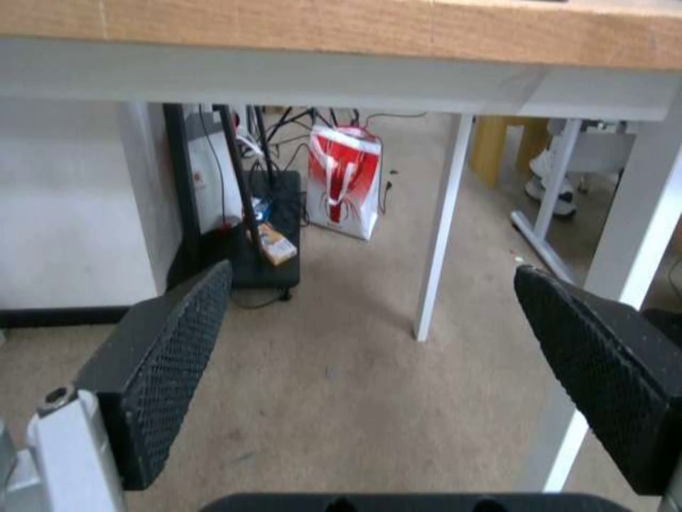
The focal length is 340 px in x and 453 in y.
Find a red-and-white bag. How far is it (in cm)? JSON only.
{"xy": [344, 164], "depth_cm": 134.2}
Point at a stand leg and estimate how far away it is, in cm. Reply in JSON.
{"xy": [460, 132], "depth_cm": 78.7}
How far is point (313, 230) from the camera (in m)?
1.475
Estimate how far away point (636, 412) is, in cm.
7.6
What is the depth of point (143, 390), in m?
0.067
